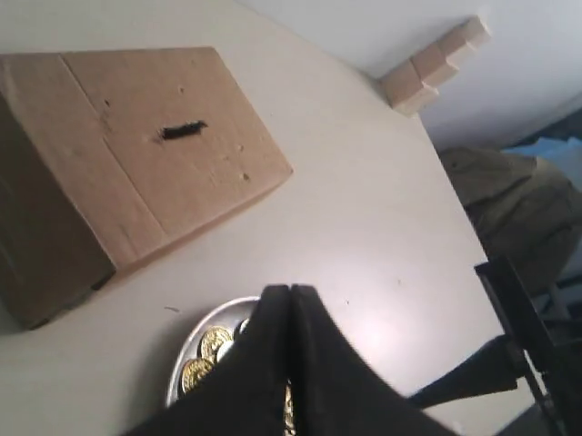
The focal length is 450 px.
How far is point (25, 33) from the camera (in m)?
0.392
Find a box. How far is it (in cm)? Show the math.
Pixel: (102, 195)
Edges: (42, 54), (159, 255)
Apparent size = √((159 - 42)² + (255 - 54)²) = 233 px
Actual size ≈ 13.3 cm
Depth = focal length × actual size / apparent size = 450 × 13.3 / 233 = 25.7 cm
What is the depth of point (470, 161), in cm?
117.8
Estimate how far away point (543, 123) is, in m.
1.390
